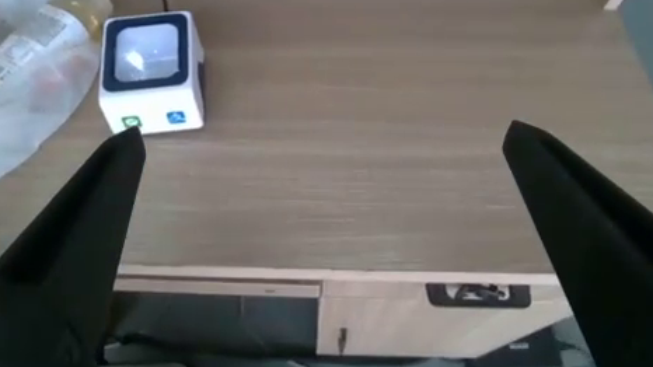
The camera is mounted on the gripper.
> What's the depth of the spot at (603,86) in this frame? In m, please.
0.535 m
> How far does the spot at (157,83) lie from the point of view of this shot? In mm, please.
428 mm
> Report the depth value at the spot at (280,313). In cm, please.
109.5 cm
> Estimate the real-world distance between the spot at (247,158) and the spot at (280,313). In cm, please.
71.5 cm
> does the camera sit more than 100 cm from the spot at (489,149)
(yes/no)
no
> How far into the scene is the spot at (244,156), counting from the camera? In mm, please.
464 mm
